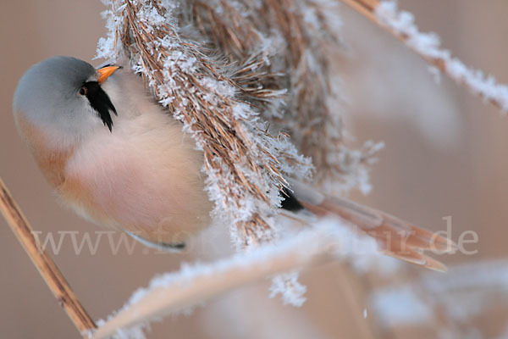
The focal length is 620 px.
what is distance of the bearded reedling bird near (152, 162) to the camera
Report lengths in cm. Say it as you would aloud. Nineteen centimetres
